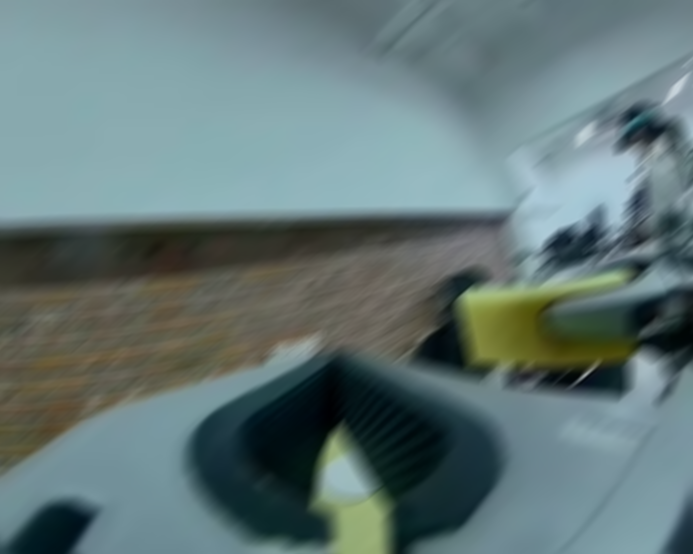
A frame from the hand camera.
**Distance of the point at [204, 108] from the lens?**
Around 65.3 centimetres.

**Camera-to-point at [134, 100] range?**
Around 50.4 centimetres.

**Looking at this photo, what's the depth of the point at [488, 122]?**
Close to 244.2 centimetres.

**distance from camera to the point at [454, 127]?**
Depth: 199.4 centimetres.

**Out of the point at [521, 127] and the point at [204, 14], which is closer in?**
Going with the point at [204, 14].

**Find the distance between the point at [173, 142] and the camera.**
That's 58.8 centimetres.

